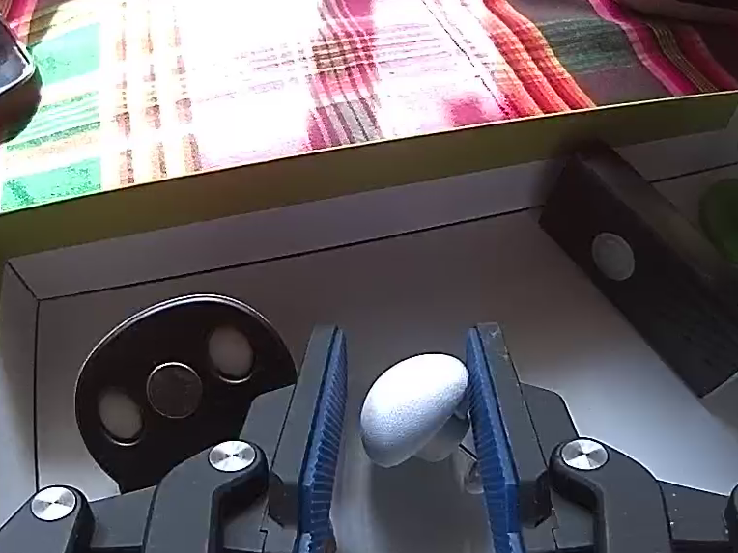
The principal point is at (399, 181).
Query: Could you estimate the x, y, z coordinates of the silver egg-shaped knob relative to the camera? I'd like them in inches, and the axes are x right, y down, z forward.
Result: (0.1, 1.5, 4.0)
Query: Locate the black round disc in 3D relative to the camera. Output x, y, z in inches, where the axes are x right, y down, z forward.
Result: (-1.7, 1.5, 4.0)
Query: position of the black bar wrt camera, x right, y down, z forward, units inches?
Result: (2.2, 0.7, 4.9)
